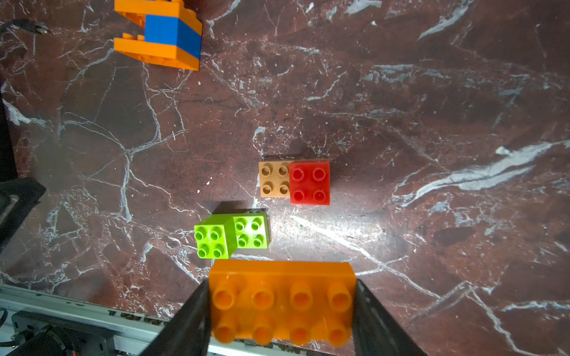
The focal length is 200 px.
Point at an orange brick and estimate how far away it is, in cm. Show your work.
Pixel: (283, 300)
Edge pixels: (211, 301), (352, 305)
Span in pixels = √((352 - 211)² + (305 - 301)²) = 141 px
Real span ≈ 5.9 cm
Distance from the camera = focal length · real span / span in pixels = 200 · 5.9 / 141 = 8.4 cm
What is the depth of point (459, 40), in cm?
14.5
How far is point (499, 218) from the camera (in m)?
0.16
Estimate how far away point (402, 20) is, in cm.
15.1
